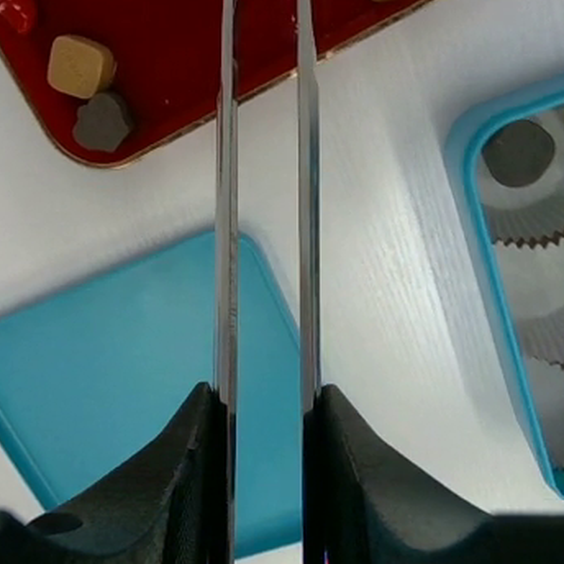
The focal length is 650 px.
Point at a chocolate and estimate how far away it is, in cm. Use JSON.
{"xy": [518, 153], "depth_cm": 27.6}
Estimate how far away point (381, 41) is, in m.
0.282
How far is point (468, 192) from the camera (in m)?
0.247
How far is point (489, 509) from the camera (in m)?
0.364
